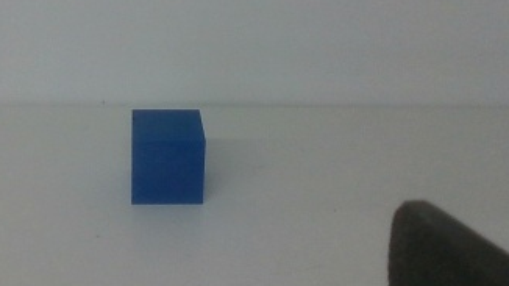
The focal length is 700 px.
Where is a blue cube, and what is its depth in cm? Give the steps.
Location: (170, 158)
Edge pixels: (168, 110), (168, 203)
Size in the image = 203 − 110 = 93 px
True size ≈ 6.9 cm
Distance = focal length × true size / size in the image = 700 × 6.9 / 93 = 51.9 cm
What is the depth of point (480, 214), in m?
0.485
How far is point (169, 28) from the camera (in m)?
0.625
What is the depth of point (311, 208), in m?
0.494
